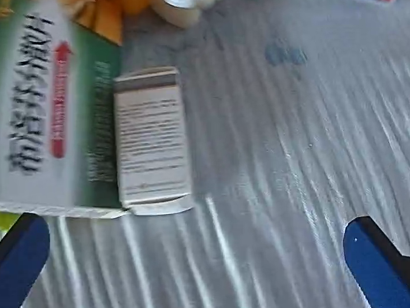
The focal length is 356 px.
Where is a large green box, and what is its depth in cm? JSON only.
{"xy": [39, 118], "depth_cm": 14.3}
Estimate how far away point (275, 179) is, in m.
0.174
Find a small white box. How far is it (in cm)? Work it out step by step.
Position in the image: (151, 141)
Endpoints: (115, 143), (187, 138)
Size in the image = sqrt((187 - 115)^2 + (143 - 138)^2) = 72 px
Actual size: about 3.2 cm
Distance from the camera = focal length * actual size / size in the image = 356 * 3.2 / 72 = 15.8 cm
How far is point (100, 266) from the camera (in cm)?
16.0
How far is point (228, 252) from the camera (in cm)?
16.0
